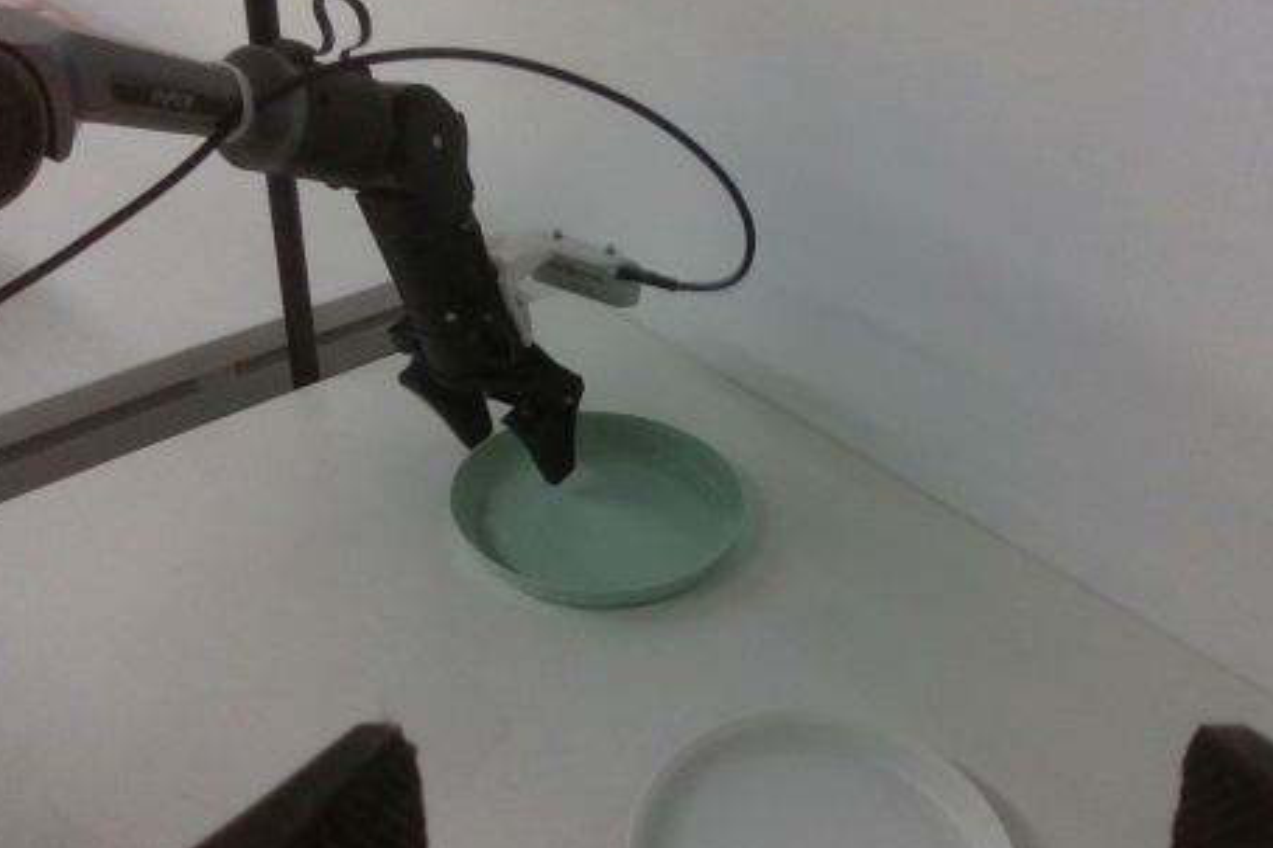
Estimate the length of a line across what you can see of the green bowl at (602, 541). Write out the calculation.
Physical span ~ 18.0 cm
Edge pixels: (454, 509), (745, 509)
Span in pixels = 745 - 454 = 291 px
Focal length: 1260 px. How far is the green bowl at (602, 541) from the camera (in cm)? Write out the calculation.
Distance = focal length * physical span / span in pixels = 1260 * 18.0 / 291 = 77.9 cm
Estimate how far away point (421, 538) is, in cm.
77.4
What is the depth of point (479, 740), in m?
0.647
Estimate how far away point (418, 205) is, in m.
0.662
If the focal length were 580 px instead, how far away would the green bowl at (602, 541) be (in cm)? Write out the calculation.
Distance = focal length * physical span / span in pixels = 580 * 18.0 / 291 = 35.9 cm
